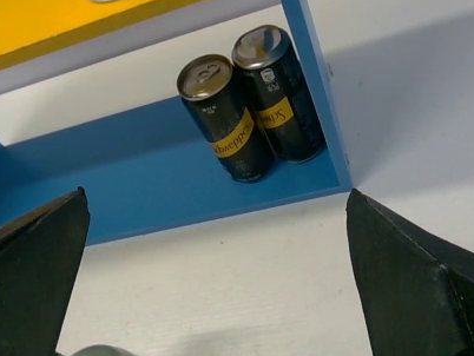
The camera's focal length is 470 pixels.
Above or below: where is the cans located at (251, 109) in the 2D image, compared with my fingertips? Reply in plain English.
In the 2D image, the cans located at (251, 109) is above the fingertips.
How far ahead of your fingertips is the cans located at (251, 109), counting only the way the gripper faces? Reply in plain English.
The forward offset of the cans located at (251, 109) from the gripper's fingertips along the gripper's axis is 233 millimetres.
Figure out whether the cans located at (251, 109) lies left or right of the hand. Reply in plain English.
To bring the tool in line with the cans located at (251, 109), nudge it right.
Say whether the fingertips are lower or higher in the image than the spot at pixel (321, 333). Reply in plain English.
The fingertips are higher in the image.
